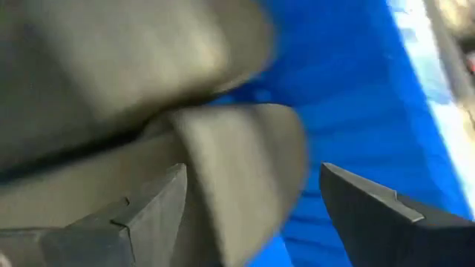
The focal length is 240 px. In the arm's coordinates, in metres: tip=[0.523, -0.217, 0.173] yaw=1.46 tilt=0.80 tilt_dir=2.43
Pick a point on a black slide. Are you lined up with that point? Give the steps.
Black slide: pixel (237, 163)
Where the gripper would land, going straight down: (224, 178)
Gap right in the picture ~ 0.012 m
Gap up in the picture ~ 0.010 m
Picture right, in the arm's axes = (cos(yaw), sin(yaw)) = (cos(1.46), sin(1.46)) = (0.111, 0.994)
Picture up, in the arm's axes = (-sin(yaw), cos(yaw)) = (-0.994, 0.111)
Move = gap right * picture right + gap up * picture up = 0.012 * (0.111, 0.994) + 0.010 * (-0.994, 0.111) = (-0.009, 0.013) m
Goal = tip + move = (0.523, -0.217) + (-0.009, 0.013) = (0.514, -0.204) m
Length of the move = sqrt((-0.009)**2 + 0.013**2) = 0.016 m
Lined up (within 0.02 m)? 0.016 < 0.02, so yes
